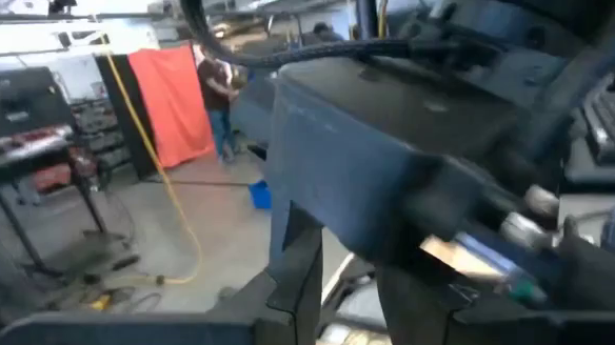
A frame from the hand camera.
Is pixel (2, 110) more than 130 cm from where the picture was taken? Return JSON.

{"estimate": true}

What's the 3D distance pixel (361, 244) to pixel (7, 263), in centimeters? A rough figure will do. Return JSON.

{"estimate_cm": 320}

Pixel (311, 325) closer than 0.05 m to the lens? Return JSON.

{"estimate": false}

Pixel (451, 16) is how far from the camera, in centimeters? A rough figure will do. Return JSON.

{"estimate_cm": 11}

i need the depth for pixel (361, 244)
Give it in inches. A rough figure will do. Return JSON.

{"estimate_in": 3}

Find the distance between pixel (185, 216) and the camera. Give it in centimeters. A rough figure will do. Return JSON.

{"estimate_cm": 348}

